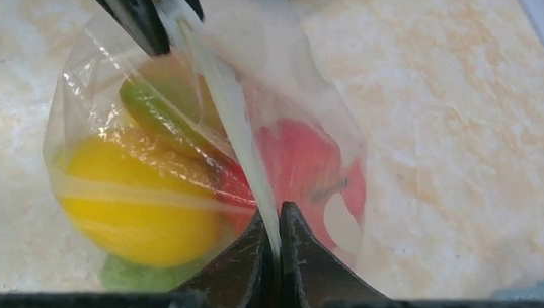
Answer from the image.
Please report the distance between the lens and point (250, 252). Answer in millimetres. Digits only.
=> 97
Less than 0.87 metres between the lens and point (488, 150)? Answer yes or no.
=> Yes
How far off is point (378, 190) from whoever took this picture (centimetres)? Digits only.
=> 38.2
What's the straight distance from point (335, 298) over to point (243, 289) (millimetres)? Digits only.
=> 17
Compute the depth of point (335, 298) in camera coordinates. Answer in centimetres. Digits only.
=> 7.2
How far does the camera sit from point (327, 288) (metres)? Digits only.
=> 0.078
